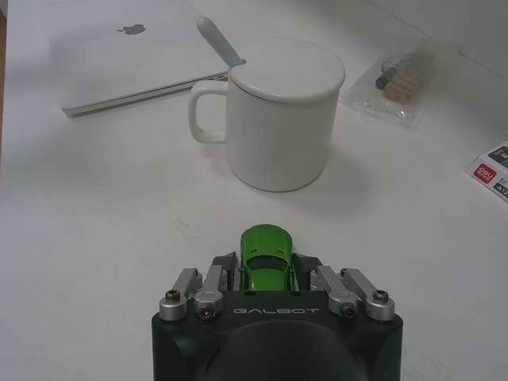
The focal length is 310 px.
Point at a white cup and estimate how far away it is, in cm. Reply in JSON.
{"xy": [275, 116], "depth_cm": 21.2}
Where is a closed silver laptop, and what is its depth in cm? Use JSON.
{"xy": [131, 55], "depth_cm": 39.2}
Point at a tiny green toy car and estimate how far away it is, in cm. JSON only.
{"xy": [266, 260], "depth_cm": 20.3}
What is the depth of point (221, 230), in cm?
24.5
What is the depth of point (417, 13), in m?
0.473
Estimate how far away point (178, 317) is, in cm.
11.7
